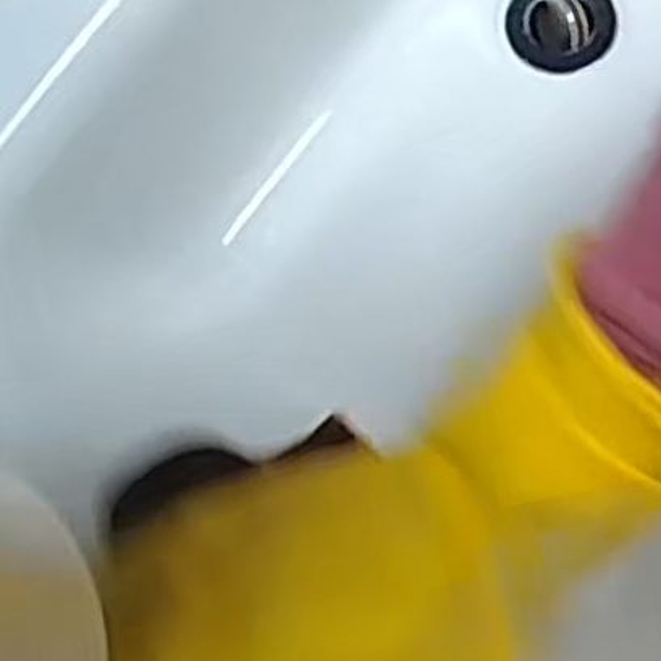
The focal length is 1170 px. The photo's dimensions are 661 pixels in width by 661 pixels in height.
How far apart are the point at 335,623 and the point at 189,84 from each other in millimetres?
267

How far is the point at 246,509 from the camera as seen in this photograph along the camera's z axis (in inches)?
15.17

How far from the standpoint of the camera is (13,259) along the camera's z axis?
48.1cm

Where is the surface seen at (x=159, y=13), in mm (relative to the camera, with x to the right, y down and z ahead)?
(-72, -133, 497)

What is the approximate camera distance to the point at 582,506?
0.314m

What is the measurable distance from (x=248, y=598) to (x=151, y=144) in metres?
0.230

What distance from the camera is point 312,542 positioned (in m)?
0.358

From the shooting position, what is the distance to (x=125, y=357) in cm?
50.6

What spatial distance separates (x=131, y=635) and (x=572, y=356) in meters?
0.149

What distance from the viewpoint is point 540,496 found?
31.8 cm

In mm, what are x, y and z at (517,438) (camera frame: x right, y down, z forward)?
(51, 29, 320)

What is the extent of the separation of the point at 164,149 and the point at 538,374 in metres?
0.254

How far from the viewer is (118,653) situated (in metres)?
0.356

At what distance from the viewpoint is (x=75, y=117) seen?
0.486m

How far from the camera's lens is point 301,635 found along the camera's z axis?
13.29 inches

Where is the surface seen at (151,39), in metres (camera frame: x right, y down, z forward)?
(-0.075, -0.123, 0.498)

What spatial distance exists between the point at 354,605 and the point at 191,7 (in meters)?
0.282

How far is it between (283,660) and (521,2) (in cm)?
39.4
